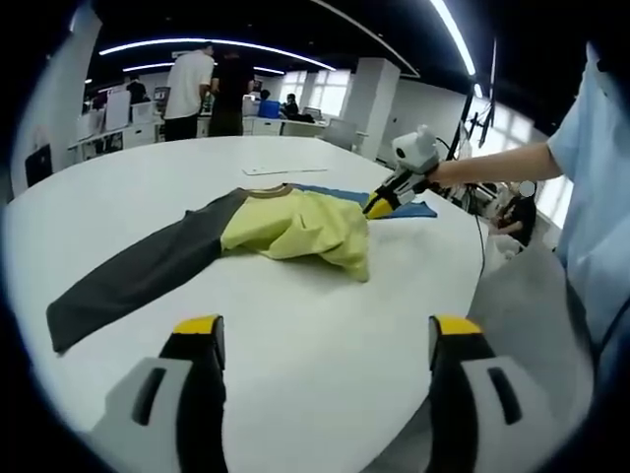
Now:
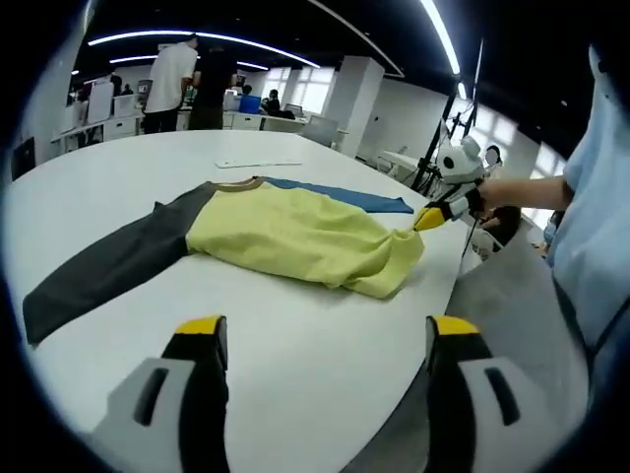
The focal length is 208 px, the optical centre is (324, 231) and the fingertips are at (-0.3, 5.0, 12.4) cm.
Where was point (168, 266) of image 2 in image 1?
[204, 268]
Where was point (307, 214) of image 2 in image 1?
[336, 219]
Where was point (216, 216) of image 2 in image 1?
[248, 220]
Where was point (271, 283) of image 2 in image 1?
[300, 284]
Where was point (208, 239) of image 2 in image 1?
[241, 243]
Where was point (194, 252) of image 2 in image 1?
[228, 254]
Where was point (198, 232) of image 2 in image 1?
[231, 235]
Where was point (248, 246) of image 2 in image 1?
[280, 249]
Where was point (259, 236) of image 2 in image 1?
[290, 240]
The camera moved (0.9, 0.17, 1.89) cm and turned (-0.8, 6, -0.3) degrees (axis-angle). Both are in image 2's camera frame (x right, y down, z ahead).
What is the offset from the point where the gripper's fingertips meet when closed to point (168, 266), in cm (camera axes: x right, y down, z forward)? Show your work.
Same point in image 1: (204, 268)
Lens distortion: too large to triangulate
Estimated depth ~ 19.4 cm
Right of the camera ~ -18.5 cm
Down from the camera ~ 4.1 cm
Offset = (right, down, depth) - fingertips = (-18.5, 4.1, 19.4) - (-0.3, 5.0, 12.4) = (-18.2, -0.9, 7.0) cm
Between the fingers? no
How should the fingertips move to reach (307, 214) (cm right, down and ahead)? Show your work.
Same point in image 1: (336, 219)
Lens distortion: small
Without the rotation = (336, 219) rotated by (0.8, -6, 0.3) degrees = (314, 216)
Shift in x = 314 - 307 = 7 px, too small to triangulate
Estimated depth ~ 35.8 cm
Right of the camera = (x - centre x) * depth / focal length = (307 - 324) * 35.8 / 208 = -2.9 cm
Down from the camera = (y - centre y) * depth / focal length = (214 - 231) * 35.8 / 208 = -2.9 cm
Offset = (right, down, depth) - fingertips = (-2.9, -2.9, 35.8) - (-0.3, 5.0, 12.4) = (-2.6, -7.9, 23.4) cm
Between the fingers? no
